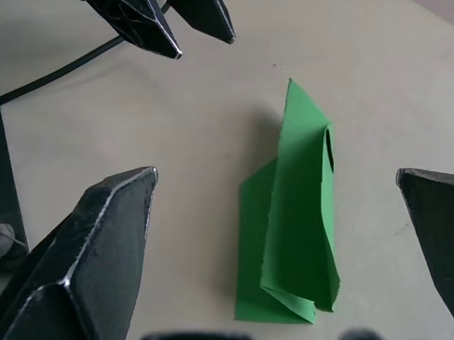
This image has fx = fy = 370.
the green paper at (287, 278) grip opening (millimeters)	51
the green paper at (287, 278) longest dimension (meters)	0.134
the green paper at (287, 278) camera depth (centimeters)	16.1
